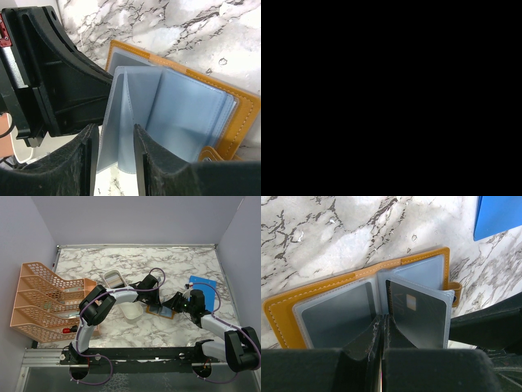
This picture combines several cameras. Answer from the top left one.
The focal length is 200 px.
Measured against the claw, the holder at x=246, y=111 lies right.
